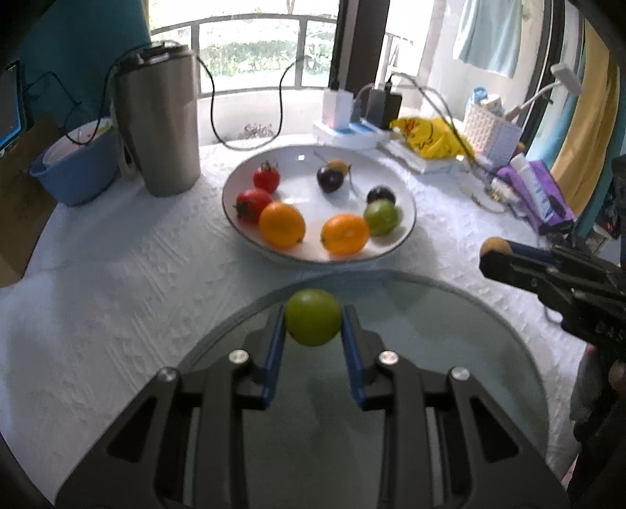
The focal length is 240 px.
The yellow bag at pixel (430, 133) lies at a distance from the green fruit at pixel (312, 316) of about 31.7 cm.
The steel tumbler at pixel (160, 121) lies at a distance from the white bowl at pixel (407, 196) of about 24.9 cm.
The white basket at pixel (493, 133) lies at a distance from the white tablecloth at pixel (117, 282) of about 56.0 cm.
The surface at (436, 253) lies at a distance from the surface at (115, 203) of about 36.4 cm.
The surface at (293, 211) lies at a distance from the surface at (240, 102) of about 169.7 cm.
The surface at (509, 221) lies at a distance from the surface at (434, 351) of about 26.2 cm.
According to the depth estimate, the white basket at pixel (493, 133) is 29.2 cm from the camera.
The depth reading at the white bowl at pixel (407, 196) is 21.7 cm.
